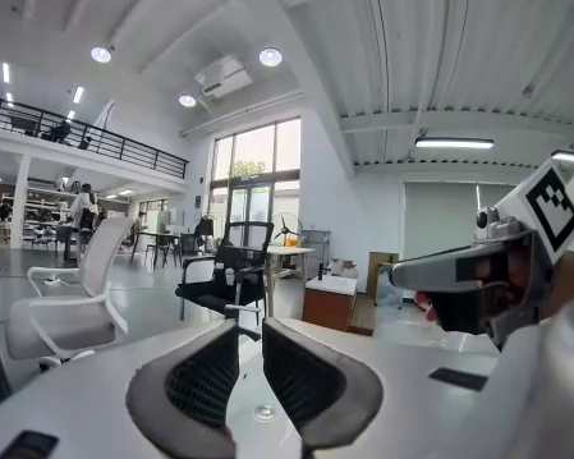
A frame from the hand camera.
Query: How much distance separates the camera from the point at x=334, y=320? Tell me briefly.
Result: The depth of the point at x=334, y=320 is 1581 mm.
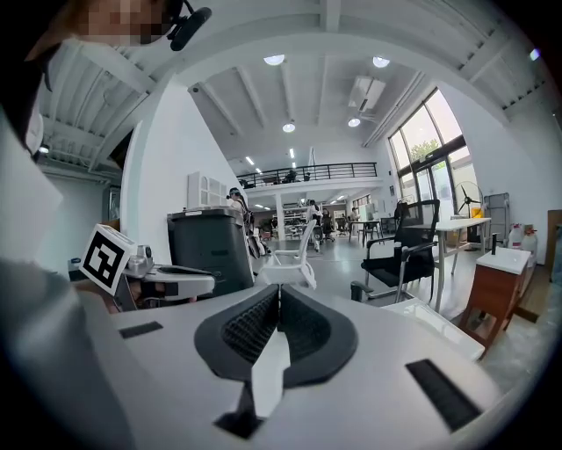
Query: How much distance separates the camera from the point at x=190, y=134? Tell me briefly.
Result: The depth of the point at x=190, y=134 is 1935 mm.
